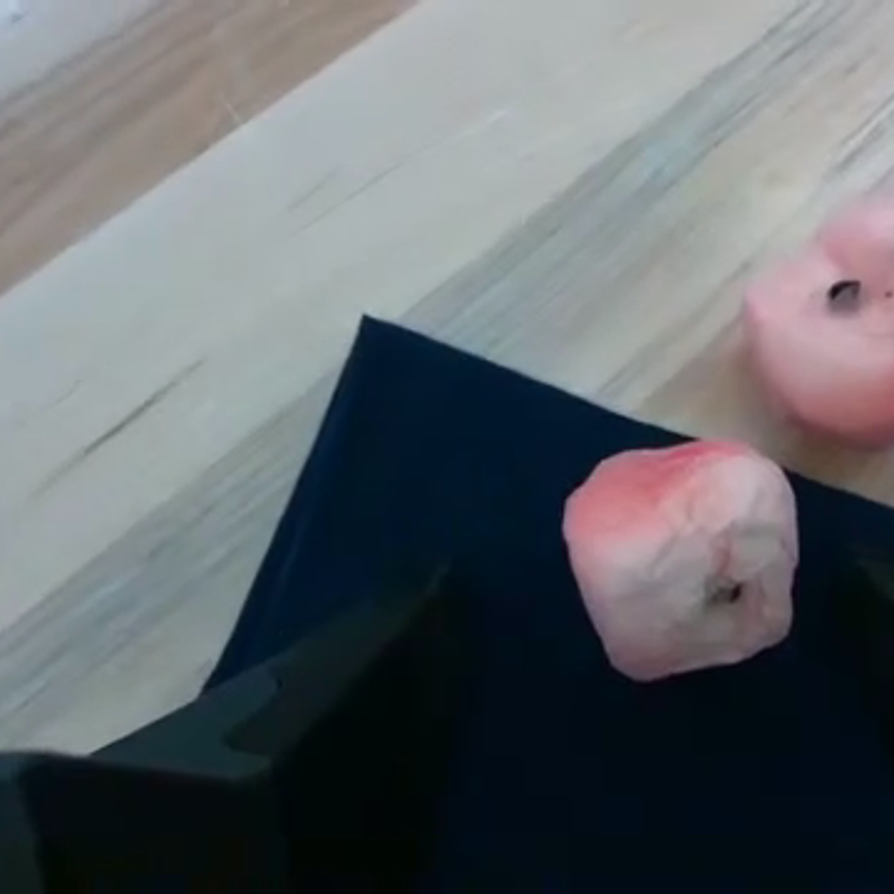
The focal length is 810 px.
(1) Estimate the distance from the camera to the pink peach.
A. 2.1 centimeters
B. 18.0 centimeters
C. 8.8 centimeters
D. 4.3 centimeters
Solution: C
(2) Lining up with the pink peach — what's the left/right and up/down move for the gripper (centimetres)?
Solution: Right: 0.3 centimeters; up: 1.5 centimeters
